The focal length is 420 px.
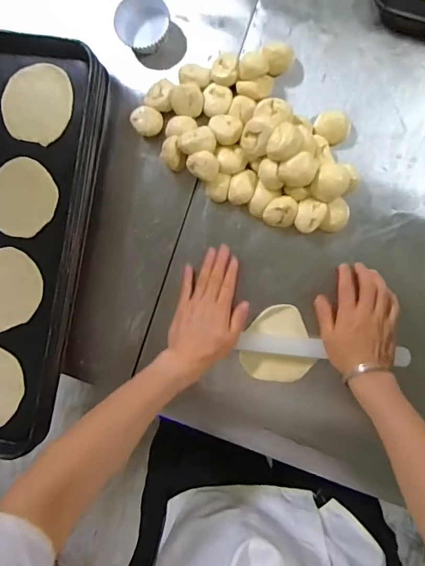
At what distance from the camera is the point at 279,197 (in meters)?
0.581

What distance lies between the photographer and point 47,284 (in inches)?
24.59

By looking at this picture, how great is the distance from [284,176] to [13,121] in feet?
1.339

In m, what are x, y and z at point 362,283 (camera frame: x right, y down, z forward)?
(0.207, -0.001, 0.558)

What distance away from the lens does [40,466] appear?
15.72 inches

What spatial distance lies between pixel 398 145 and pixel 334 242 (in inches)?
6.71

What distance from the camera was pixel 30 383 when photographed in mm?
618

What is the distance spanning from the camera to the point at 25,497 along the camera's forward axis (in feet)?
1.237

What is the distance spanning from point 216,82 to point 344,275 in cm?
33.6

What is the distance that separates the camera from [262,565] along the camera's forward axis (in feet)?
1.564

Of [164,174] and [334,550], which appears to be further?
[164,174]

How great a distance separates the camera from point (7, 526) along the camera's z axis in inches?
12.46

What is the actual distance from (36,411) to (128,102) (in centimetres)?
47.2

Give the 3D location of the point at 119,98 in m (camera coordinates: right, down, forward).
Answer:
(-0.144, -0.292, 0.650)

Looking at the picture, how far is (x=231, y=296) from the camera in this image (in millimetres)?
598

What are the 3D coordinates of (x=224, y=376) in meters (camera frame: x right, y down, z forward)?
(0.019, 0.133, 0.611)

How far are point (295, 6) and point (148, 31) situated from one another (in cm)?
22.9

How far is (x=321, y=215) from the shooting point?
22.54 inches

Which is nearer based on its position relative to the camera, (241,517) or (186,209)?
(241,517)

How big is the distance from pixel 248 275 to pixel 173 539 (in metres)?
0.356
